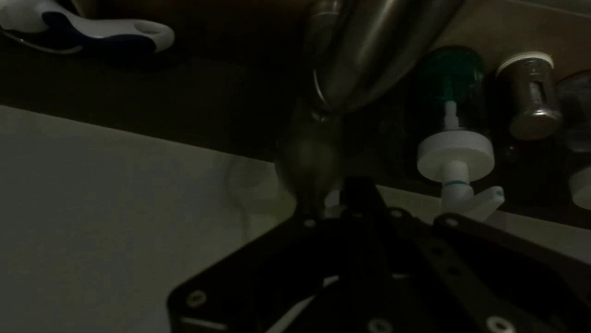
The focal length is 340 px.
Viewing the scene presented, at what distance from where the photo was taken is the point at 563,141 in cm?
32.1

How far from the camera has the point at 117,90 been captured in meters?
0.363

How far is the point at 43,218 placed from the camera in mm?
315

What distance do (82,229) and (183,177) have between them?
10.0 centimetres

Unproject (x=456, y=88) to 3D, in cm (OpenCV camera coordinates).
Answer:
(14.9, -7.4, 31.7)

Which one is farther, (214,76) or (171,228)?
(214,76)

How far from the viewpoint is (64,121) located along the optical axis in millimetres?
355

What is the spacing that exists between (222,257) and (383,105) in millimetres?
232

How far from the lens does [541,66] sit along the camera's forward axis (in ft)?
0.990

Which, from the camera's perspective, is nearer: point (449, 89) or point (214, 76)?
point (449, 89)

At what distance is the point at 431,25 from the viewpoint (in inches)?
3.91

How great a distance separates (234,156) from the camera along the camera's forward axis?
0.358 metres

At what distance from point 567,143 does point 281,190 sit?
0.904 ft

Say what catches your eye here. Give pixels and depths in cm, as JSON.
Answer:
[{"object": "spout", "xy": [388, 51], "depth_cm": 11.1}, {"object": "handle", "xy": [310, 159], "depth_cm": 22.7}]

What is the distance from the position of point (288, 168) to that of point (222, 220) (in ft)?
0.432

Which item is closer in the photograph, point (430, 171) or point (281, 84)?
point (430, 171)

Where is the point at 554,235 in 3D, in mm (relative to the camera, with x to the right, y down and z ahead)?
(267, 71, 353)

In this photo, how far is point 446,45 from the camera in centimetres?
31.6
